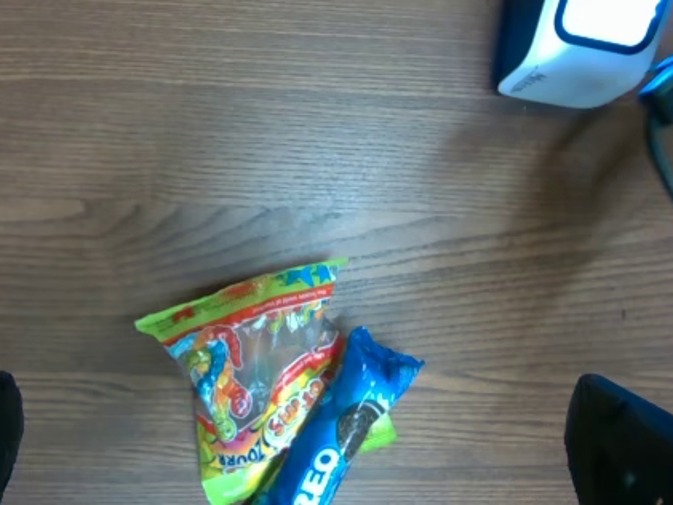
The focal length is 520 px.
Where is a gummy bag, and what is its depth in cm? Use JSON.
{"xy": [250, 339], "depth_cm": 32.9}
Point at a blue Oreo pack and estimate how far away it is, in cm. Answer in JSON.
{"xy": [371, 384], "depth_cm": 33.7}
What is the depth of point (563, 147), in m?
0.415
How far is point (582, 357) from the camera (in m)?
0.412
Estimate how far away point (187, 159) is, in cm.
38.4
